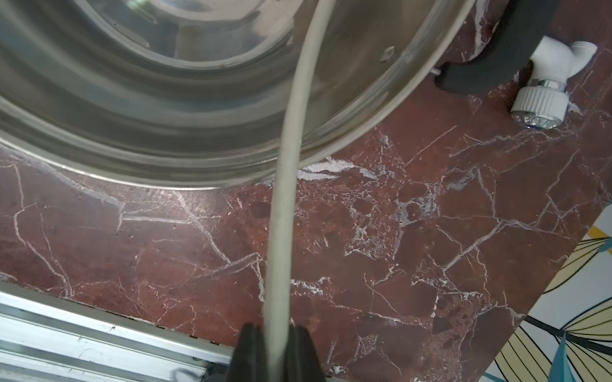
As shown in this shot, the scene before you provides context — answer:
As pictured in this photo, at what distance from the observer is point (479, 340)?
1.486ft

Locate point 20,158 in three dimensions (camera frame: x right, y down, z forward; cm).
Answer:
(-19.9, -2.1, 21.6)

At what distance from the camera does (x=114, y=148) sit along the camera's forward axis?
135mm

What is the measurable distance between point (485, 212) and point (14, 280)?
0.434m

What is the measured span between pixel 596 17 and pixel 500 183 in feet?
0.551

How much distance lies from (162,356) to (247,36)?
0.899 feet

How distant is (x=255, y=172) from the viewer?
148 millimetres

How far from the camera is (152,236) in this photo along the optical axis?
0.881 feet

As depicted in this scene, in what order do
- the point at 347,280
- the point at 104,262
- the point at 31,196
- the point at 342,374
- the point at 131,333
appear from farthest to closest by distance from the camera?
the point at 342,374 > the point at 347,280 > the point at 131,333 > the point at 104,262 > the point at 31,196

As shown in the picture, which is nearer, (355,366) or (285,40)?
(285,40)

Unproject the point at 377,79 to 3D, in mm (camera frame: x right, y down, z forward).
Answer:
(34, -52, 162)

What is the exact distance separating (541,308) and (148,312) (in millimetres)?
522

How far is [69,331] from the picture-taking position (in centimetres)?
27.8

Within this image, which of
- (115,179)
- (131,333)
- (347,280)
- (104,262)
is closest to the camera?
(115,179)

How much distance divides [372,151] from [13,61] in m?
0.253

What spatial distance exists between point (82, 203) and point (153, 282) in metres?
0.085

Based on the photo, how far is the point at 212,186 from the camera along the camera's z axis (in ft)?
0.464

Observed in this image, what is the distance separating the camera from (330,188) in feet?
0.998

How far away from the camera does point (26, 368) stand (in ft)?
0.905

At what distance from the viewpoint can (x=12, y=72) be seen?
0.126 meters

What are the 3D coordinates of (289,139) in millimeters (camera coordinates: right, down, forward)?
(-6, -16, 107)

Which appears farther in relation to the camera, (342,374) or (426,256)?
(342,374)

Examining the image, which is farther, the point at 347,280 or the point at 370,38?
the point at 347,280
